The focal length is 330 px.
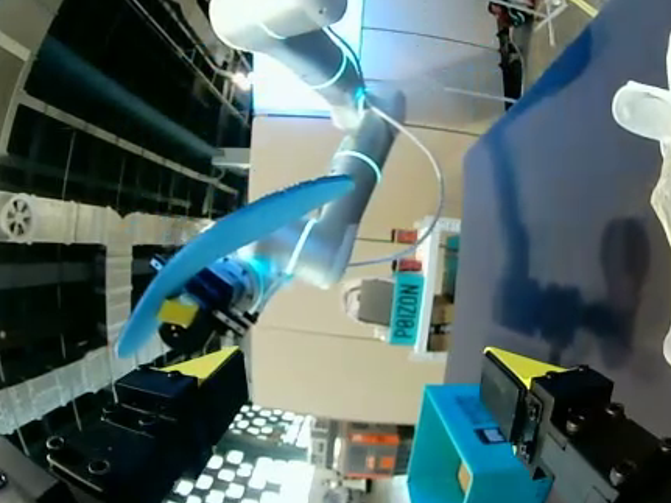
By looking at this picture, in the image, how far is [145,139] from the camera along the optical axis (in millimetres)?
4241

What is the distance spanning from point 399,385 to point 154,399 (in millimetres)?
2682

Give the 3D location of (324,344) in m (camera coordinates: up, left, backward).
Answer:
(-0.722, 0.091, -2.479)

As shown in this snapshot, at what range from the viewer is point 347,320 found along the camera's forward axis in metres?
2.443

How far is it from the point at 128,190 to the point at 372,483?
6.485 metres

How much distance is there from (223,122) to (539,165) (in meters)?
6.572

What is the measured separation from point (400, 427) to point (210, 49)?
678.6 cm

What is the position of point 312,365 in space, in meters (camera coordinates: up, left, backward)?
(-0.905, 0.196, -2.517)

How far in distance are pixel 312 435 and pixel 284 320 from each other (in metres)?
2.238

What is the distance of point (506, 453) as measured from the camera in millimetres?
364

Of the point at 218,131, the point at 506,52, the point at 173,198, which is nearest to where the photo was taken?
the point at 506,52

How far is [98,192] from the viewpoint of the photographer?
11.738 feet

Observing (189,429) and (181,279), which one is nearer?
(189,429)

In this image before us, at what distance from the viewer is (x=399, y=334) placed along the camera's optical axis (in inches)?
69.10

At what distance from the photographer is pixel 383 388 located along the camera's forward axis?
2491 millimetres

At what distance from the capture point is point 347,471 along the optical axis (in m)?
3.629

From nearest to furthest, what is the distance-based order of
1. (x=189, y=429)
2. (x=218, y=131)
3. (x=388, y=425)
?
(x=189, y=429), (x=388, y=425), (x=218, y=131)

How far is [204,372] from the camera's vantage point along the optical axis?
0.268 feet

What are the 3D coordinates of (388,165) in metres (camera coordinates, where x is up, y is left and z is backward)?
(0.566, -0.347, -2.109)

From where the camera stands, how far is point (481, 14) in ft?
6.497

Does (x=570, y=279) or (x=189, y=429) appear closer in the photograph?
(x=189, y=429)

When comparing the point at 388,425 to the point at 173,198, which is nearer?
the point at 388,425

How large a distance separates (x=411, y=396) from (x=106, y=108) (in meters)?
4.886
